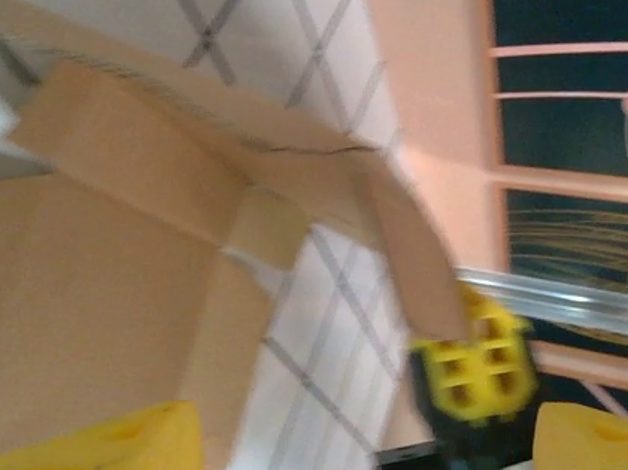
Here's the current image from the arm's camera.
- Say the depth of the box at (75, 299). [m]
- Around 0.284 m.
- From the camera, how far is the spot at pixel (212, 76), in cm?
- Around 34.8 cm.
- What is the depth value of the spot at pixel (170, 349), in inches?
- Around 13.9 in.
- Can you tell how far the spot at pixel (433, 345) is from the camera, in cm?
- Around 25.3 cm.
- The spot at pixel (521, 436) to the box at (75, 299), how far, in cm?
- Around 20.7 cm.
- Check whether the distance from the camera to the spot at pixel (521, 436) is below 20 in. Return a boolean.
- True
